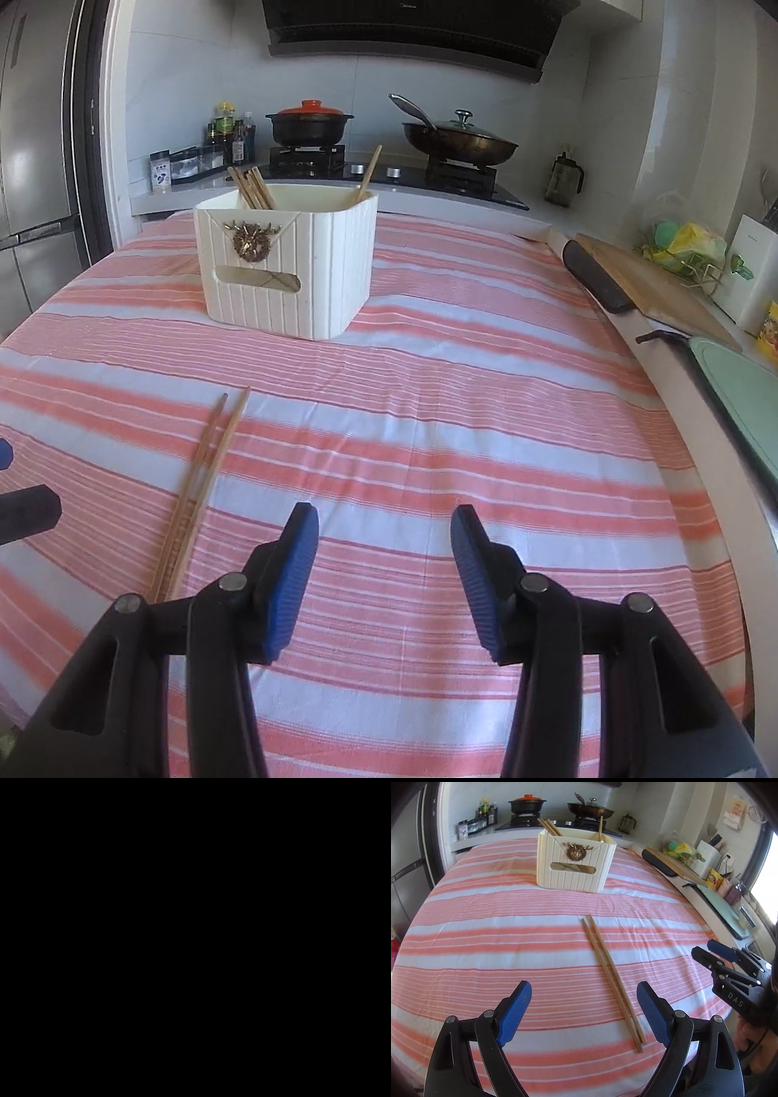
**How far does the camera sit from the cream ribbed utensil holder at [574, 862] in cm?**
27 centimeters, roughly.

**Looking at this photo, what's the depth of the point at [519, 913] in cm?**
Looks like 25 centimeters.

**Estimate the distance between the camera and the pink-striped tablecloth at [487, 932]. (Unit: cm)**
Estimated at 21 centimeters.

